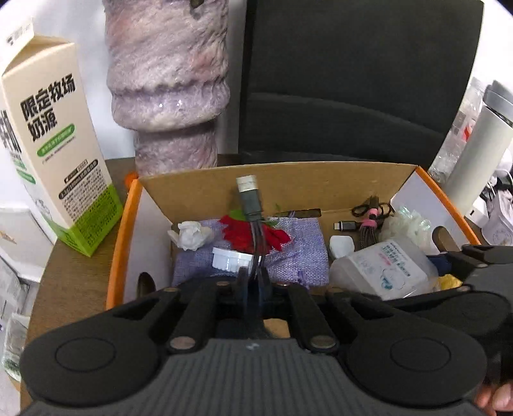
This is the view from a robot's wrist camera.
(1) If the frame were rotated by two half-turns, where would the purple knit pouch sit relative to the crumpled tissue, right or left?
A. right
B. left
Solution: A
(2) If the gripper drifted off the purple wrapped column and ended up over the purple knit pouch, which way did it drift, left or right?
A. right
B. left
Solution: A
